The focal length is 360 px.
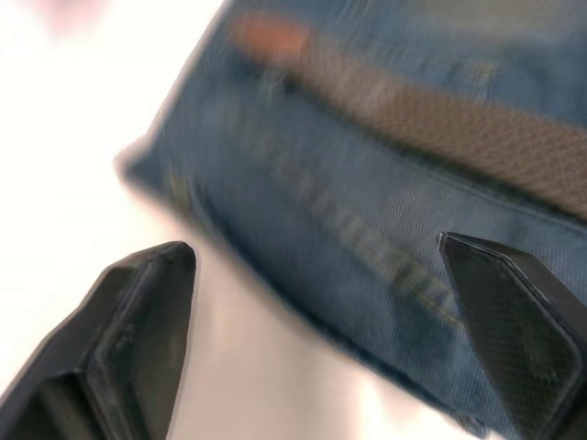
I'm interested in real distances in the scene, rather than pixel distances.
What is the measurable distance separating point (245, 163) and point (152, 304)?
0.359 feet

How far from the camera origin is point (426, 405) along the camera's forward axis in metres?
0.123

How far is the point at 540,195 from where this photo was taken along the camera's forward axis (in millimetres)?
124

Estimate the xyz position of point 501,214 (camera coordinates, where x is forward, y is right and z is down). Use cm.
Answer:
(12.8, 7.4, -0.1)

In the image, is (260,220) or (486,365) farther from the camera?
(260,220)

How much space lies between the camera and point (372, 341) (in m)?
0.132

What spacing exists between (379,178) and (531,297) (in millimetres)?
93

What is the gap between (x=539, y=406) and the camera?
0.208ft

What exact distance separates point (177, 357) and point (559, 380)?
0.076 metres

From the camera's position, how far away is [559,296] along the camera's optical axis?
63 millimetres

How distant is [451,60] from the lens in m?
0.168

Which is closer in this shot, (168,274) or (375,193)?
(168,274)

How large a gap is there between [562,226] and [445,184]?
0.041m

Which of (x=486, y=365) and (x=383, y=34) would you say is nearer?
(x=486, y=365)

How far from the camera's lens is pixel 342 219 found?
14.9 centimetres

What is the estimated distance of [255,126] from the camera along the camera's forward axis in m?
0.175

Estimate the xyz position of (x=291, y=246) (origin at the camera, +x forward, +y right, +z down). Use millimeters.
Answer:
(152, -2, 12)

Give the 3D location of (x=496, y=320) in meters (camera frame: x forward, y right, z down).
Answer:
(0.074, 0.042, 0.022)

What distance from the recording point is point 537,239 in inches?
4.79

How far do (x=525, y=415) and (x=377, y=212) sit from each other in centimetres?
8.9
